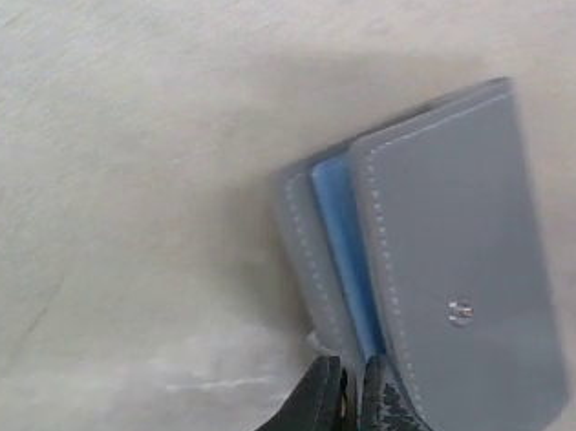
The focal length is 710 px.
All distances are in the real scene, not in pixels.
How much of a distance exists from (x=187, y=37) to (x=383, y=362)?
0.311 ft

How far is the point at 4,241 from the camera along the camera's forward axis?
0.583 ft

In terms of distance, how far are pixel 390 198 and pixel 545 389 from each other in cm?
8.4

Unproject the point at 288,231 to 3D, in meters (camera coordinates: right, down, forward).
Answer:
(0.000, 0.004, 0.177)

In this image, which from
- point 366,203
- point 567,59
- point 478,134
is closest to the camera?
point 366,203

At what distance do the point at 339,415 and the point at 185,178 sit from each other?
93 mm

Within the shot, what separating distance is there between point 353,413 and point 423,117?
87mm

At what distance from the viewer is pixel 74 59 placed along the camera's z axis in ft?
0.576

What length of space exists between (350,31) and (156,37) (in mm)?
50

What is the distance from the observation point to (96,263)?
0.184 m

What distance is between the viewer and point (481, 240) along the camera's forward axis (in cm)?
18.7

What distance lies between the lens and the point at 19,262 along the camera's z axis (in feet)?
0.588

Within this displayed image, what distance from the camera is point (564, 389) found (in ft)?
0.682

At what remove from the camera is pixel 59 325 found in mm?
184

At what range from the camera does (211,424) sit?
199mm

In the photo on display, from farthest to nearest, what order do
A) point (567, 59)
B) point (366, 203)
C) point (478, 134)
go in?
point (567, 59)
point (478, 134)
point (366, 203)

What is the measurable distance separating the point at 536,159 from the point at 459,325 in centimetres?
6.5

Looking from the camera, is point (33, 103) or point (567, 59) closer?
point (33, 103)

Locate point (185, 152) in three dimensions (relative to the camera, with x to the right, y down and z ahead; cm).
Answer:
(-2.5, -1.6, 18.6)

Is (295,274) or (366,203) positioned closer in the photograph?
(366,203)

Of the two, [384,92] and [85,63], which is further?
[384,92]

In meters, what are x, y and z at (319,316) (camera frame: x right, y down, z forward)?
(0.008, 0.026, 0.179)

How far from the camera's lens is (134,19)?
178 mm
